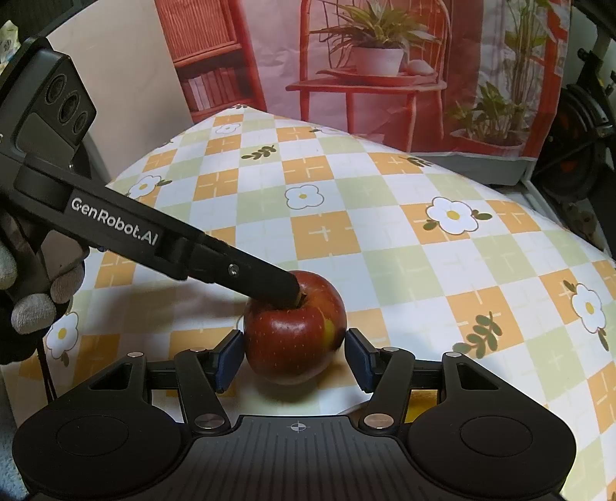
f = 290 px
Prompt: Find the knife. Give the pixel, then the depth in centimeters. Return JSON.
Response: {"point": null, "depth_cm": null}

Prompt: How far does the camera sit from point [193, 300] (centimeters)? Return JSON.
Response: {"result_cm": 23.0}

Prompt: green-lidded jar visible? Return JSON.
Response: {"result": false}

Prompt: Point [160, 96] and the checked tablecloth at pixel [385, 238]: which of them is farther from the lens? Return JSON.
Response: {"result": "point [160, 96]"}

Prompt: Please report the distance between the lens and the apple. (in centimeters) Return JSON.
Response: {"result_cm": 12.7}

